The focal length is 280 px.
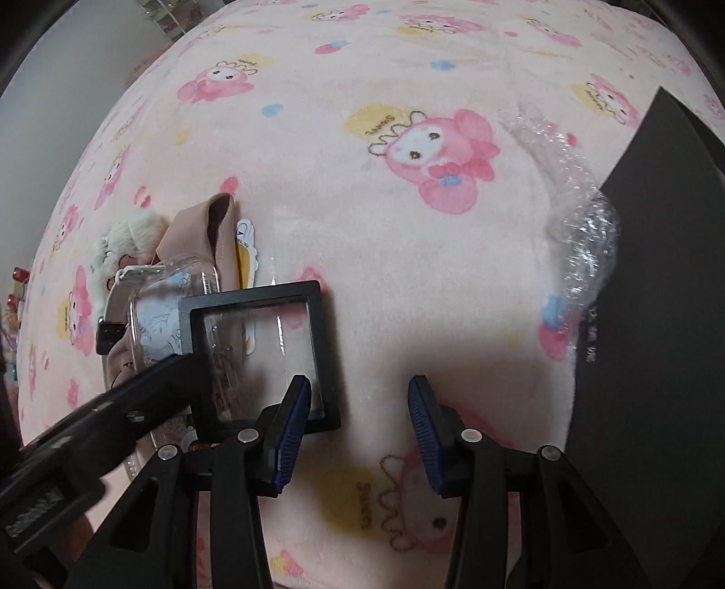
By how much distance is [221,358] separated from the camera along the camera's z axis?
0.418ft

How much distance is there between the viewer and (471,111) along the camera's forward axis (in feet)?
0.454

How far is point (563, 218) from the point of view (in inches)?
4.58

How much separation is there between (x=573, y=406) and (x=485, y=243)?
0.301ft

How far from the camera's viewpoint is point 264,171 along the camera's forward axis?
6.06 inches

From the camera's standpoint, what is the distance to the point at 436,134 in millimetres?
140

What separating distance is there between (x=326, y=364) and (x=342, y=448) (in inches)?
1.60

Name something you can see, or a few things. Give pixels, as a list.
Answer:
- box (653, 281)

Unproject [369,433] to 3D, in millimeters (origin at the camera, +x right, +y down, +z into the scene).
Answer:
(5, 56, 115)

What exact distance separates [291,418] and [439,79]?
0.756 feet

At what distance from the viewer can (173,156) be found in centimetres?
16.8

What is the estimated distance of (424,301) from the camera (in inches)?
4.85

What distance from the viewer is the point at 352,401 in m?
0.120

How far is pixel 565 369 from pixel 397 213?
0.374 feet

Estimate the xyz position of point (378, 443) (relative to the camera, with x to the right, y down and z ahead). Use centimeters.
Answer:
(0.9, 6.0, 11.4)

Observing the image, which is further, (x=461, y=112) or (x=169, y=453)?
(x=461, y=112)
